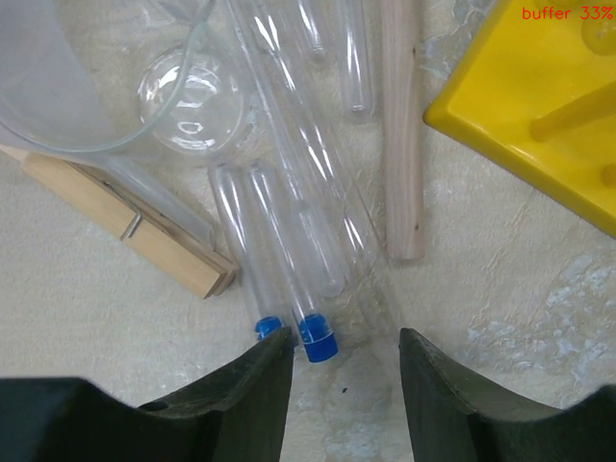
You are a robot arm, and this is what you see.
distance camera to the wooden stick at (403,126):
161 millimeters.
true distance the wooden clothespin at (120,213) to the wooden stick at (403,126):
114 millimeters.
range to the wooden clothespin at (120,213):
167 millimeters.
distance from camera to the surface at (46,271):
191 millimeters.
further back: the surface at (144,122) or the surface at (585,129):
The surface at (144,122).
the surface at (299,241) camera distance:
173 millimeters.
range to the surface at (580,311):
160 millimeters.
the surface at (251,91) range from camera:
173 millimeters.
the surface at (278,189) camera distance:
174 millimeters.
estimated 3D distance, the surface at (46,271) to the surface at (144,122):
78 millimeters.
